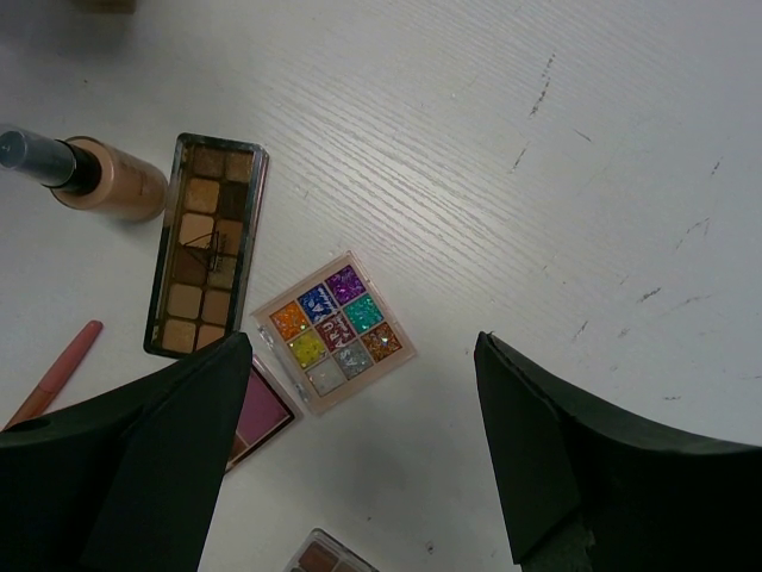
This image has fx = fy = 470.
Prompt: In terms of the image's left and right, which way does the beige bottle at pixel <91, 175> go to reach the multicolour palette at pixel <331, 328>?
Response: right

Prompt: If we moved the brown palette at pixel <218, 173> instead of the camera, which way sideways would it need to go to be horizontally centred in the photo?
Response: right

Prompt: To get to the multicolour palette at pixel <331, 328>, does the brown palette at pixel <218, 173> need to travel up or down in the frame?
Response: down

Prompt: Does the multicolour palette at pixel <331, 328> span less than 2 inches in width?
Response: no

